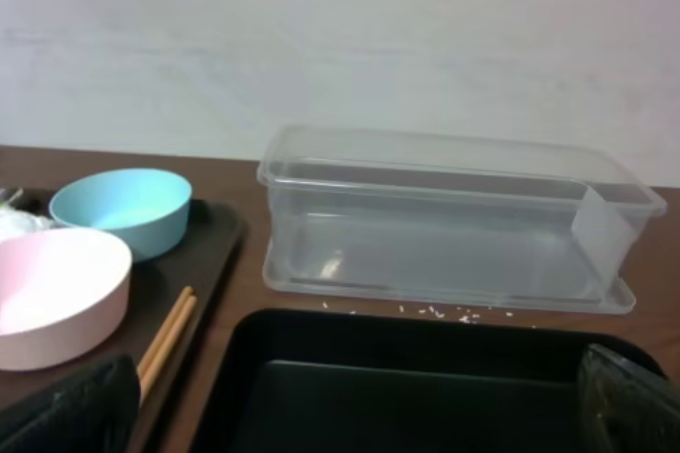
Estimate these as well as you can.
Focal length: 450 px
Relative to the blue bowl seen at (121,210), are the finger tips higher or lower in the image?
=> lower
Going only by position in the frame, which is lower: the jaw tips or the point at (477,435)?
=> the point at (477,435)
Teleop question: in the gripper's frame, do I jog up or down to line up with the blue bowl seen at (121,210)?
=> down
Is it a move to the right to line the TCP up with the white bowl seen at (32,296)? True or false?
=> false
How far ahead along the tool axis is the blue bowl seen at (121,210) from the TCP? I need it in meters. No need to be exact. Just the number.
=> 0.34
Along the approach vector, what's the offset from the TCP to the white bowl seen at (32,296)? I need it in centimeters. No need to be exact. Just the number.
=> 21
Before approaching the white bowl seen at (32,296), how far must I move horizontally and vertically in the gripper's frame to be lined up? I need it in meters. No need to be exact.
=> left by 0.24, down by 0.12
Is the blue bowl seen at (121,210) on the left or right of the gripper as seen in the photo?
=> left
